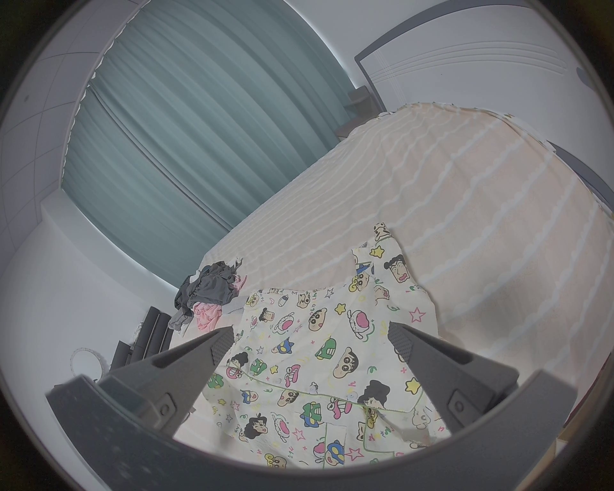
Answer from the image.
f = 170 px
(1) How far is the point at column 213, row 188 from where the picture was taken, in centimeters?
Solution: 137.6
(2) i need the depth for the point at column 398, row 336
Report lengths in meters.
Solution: 0.081
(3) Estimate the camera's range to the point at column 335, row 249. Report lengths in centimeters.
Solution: 44.9
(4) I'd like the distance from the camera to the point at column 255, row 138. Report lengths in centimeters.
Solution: 117.6
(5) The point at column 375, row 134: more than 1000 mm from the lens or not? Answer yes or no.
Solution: No
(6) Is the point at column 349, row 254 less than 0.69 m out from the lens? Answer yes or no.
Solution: Yes
